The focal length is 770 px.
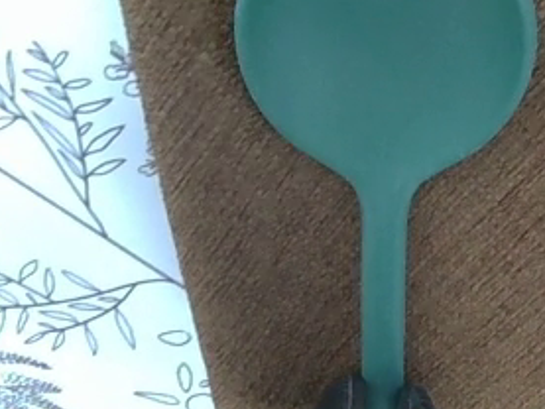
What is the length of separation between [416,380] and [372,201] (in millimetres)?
41

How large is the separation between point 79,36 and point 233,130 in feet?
0.092

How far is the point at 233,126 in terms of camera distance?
133mm

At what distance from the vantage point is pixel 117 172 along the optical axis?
0.141 metres

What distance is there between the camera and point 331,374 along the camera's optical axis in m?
0.148

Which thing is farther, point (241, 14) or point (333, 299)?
point (333, 299)

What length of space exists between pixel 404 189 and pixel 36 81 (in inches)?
2.51

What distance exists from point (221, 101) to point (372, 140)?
2.7cm

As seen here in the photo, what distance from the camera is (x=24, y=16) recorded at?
0.134m

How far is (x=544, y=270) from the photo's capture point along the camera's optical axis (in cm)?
13.0

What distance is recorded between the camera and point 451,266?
134 millimetres

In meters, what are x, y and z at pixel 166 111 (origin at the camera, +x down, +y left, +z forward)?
(-0.015, 0.017, 0.134)

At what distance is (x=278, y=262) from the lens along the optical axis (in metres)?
0.141

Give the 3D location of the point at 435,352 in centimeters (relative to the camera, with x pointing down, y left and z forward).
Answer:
(2.8, -3.1, 14.2)

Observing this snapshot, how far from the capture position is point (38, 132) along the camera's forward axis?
0.142 m

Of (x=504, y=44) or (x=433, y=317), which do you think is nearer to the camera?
(x=504, y=44)

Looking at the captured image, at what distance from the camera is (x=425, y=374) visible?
144 millimetres

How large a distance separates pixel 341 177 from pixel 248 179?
1.6 cm

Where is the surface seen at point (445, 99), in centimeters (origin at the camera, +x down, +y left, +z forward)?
(-1.6, -2.6, 11.5)

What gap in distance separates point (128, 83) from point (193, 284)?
1.48 inches
